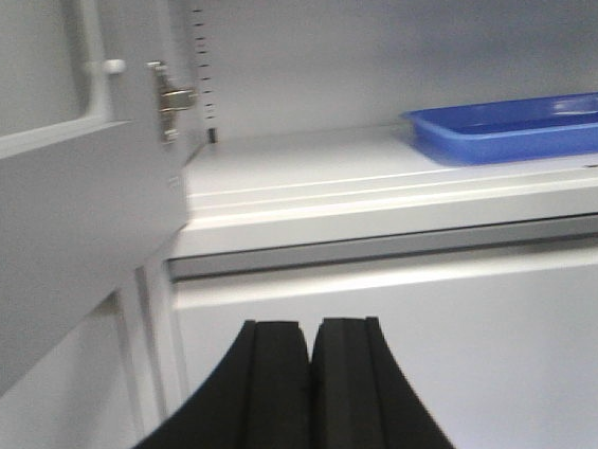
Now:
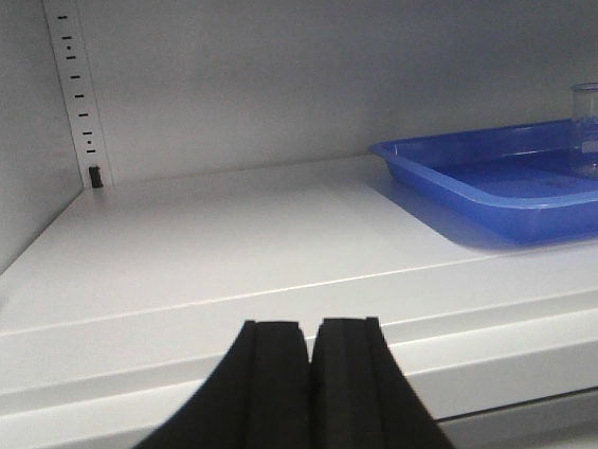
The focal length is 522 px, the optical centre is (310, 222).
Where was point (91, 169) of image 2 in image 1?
[210, 130]
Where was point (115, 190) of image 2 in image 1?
[226, 144]
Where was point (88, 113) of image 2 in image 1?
[210, 91]
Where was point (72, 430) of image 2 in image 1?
[236, 221]
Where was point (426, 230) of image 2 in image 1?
[424, 159]
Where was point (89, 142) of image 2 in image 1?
[210, 111]
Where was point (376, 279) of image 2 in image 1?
[385, 177]
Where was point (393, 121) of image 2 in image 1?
[426, 99]
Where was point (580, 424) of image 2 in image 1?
[484, 245]
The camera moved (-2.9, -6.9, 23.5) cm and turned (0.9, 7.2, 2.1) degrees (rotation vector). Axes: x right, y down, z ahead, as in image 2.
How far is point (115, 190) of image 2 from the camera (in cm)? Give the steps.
Match in image 1: (226, 144)
Lens distortion: small
Corrected for the turn = (226, 144) rotated by (-0.9, -7.2, -2.1) degrees = (154, 155)
Shift in x = 154 - 115 = 39 px
Pixels from centre = 154 - 310 = -156 px
Depth = (focal length * move right - pixels from centre * move ahead) / shift = (522 * (-2.9) - (-156) * 23.5) / 39 = (-1513.8 - (-3666)) / 39 = 2152.2 / 39 = 55.2 cm
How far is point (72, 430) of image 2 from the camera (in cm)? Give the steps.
Match in image 1: (236, 221)
Lens distortion: small
Corrected for the turn = (236, 221) rotated by (-0.9, -7.2, -2.1) degrees = (168, 233)
Shift in y = 233 - 430 = -197 px
Pixels from centre = 233 - 222 = 11 px
Depth = (focal length * move down - pixels from centre * move ahead) / shift = (522 * (-6.9) - 11 * 23.5) / (-197) = (-3601.8 - 258.5) / (-197) = -3860.3 / (-197) = 19.6 cm
